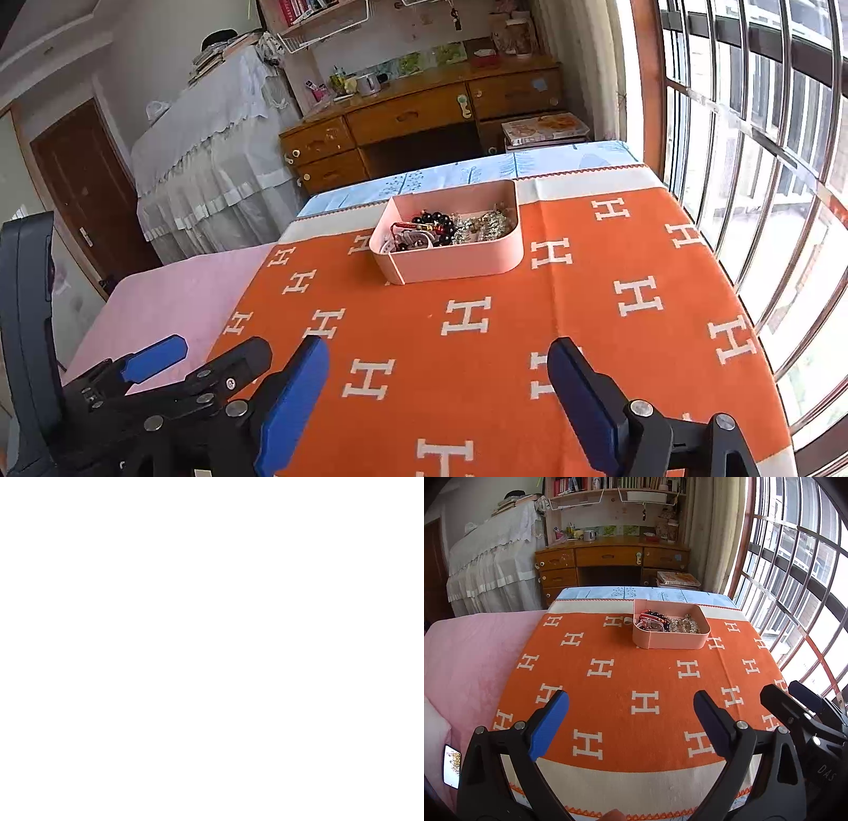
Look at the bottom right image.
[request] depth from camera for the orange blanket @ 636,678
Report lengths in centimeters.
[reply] 34
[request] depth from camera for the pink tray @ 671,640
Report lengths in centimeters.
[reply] 38
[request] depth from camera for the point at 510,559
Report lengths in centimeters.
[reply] 106
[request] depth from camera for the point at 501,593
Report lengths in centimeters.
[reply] 125
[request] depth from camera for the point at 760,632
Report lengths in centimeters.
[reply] 75
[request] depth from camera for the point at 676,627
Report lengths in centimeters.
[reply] 45
